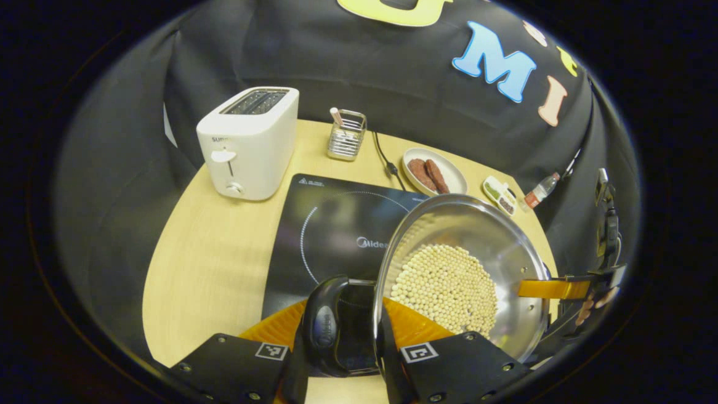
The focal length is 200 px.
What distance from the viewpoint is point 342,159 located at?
0.478 m

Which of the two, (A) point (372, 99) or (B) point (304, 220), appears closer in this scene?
(B) point (304, 220)

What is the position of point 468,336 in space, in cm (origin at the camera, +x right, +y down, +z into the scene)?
(5.8, 7.6, 6.5)

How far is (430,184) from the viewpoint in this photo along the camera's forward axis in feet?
1.579

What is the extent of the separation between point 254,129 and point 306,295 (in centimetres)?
25.1

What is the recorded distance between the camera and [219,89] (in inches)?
16.30

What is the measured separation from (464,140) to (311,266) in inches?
30.12

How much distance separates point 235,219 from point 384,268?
11.36 inches

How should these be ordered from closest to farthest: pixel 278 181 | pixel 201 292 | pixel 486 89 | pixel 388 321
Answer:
pixel 388 321 → pixel 201 292 → pixel 278 181 → pixel 486 89

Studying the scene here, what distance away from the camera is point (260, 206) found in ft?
1.076

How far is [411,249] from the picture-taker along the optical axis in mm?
212

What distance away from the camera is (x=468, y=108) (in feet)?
1.839

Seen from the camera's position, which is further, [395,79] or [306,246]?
[395,79]

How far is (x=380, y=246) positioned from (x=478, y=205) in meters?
0.155

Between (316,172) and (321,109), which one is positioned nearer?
(316,172)

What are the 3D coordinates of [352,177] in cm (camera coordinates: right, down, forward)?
(-1.4, -6.5, 44.5)

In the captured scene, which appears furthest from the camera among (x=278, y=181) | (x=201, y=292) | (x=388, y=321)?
(x=278, y=181)

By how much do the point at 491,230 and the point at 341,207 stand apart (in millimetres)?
234

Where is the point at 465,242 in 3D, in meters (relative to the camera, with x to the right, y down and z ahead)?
(0.149, 0.062, 0.239)

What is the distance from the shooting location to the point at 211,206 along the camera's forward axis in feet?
0.971

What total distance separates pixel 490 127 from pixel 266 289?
913 mm

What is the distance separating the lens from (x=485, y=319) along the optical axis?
0.577 ft

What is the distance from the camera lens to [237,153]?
23.1 cm
